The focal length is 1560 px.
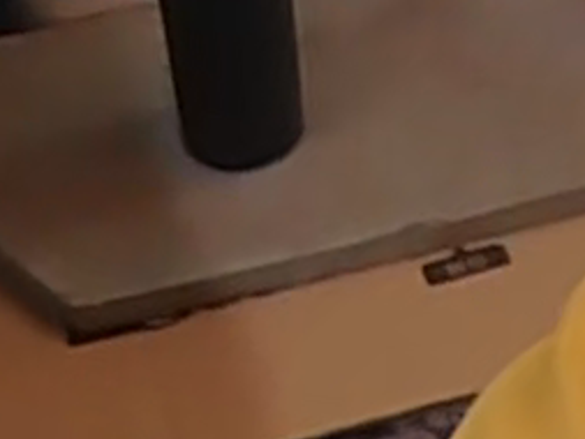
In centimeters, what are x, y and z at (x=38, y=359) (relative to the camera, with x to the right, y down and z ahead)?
(-11.4, 6.3, 70.9)

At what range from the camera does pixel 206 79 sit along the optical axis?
0.72 m

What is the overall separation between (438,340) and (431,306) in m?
0.02

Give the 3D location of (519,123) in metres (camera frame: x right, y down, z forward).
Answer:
(0.114, -0.048, 0.779)

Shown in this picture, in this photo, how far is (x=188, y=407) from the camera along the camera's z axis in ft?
2.26

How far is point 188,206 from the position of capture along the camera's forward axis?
0.74 m

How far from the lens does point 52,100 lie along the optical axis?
2.636 ft

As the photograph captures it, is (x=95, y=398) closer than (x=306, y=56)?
Yes

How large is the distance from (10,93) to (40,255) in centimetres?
11.5

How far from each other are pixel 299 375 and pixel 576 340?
0.37 metres

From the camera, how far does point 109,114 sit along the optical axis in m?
0.79

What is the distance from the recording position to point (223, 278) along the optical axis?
2.384ft

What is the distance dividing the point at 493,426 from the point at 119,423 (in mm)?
371

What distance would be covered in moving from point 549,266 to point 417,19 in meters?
0.17

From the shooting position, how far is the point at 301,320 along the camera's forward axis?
721 millimetres

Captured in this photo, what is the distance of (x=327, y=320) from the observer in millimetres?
721

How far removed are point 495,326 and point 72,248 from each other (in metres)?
0.20

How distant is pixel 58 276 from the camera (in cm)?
72.9

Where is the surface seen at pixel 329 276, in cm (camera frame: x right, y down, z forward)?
(1.7, 2.6, 73.0)

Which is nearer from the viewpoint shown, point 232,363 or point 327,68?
point 232,363
